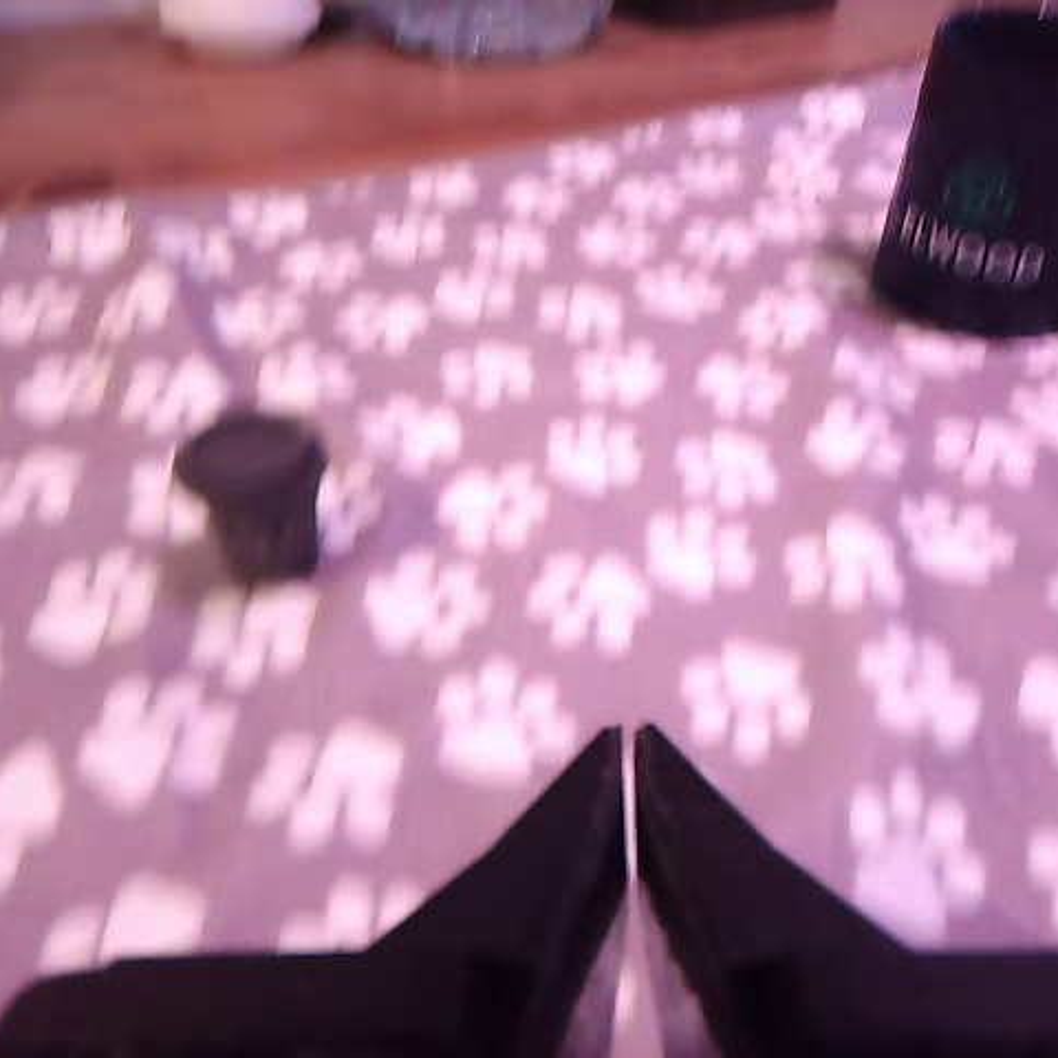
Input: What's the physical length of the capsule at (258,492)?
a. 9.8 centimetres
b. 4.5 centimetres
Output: b. 4.5 centimetres
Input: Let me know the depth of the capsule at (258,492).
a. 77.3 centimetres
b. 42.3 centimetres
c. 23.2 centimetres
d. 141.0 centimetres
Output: c. 23.2 centimetres
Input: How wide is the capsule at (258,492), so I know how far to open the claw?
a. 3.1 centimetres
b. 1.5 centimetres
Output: a. 3.1 centimetres
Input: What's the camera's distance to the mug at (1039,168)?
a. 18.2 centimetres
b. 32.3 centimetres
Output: b. 32.3 centimetres
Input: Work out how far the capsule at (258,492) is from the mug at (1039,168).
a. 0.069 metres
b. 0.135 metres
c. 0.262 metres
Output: c. 0.262 metres
